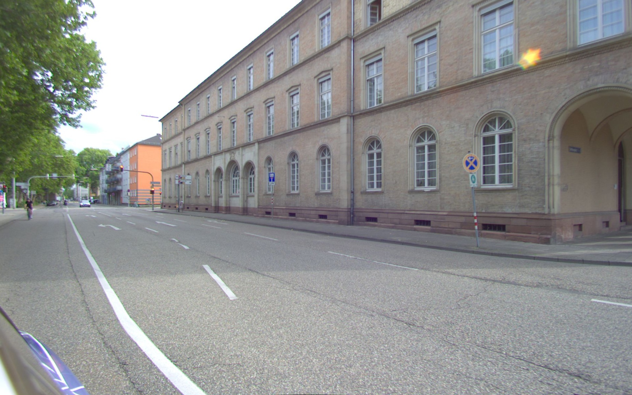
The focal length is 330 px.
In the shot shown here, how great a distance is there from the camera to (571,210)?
11576mm

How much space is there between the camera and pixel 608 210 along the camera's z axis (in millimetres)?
13643

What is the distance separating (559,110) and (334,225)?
11086 millimetres

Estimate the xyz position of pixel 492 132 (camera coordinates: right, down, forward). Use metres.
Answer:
(6.85, -2.34, 12.38)

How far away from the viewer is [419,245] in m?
11.2

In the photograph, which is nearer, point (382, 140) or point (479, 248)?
point (479, 248)

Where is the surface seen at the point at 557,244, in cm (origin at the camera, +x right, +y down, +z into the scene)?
(782, 149, 1044)

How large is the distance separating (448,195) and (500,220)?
2200 millimetres

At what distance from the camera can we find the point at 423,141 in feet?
49.9

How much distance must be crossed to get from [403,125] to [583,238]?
799cm

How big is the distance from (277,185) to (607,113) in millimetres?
17742

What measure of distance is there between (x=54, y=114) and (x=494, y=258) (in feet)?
85.7

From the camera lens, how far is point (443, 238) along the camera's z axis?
1231 cm

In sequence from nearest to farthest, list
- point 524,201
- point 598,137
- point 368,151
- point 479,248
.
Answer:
1. point 479,248
2. point 524,201
3. point 598,137
4. point 368,151

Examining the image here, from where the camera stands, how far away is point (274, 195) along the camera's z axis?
78.6 ft

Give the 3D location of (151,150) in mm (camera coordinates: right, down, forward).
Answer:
(-32272, -8938, 66242)

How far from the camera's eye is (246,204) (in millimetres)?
28208

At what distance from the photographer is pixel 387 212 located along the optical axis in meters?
16.0

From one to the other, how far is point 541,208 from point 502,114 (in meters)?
3.56

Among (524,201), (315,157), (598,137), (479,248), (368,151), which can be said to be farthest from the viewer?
(315,157)

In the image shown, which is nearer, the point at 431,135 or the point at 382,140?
the point at 431,135

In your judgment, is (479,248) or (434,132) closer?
(479,248)

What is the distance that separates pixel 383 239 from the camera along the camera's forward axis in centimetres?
1246
